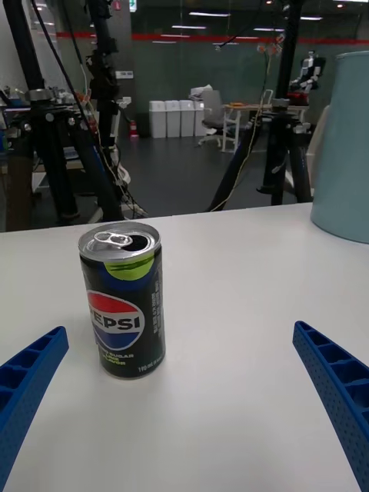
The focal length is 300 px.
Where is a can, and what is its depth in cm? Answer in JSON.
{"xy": [123, 274], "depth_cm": 17.7}
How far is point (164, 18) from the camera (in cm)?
582.3
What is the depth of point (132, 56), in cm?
579.8
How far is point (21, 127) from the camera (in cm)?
54.6
